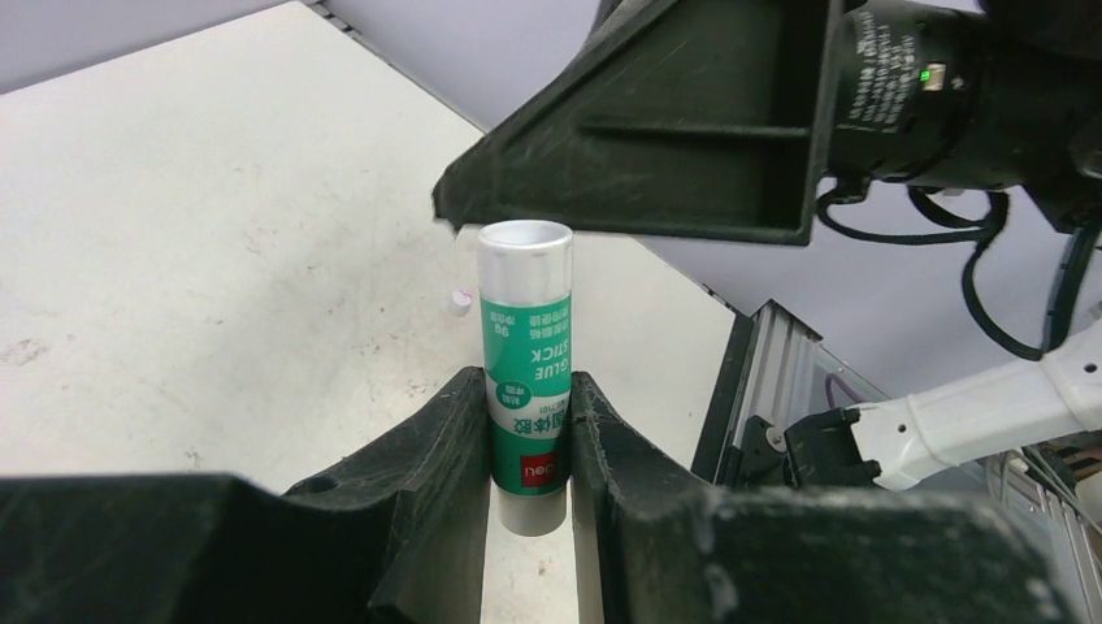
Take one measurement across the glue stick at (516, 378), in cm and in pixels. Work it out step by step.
True size ~ 1.8 cm
Endpoints: (486, 378), (569, 378)
Size in pixels = 569 - 486 = 83 px
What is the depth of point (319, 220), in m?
0.543
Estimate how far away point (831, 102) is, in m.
0.124
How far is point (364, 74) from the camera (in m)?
0.688
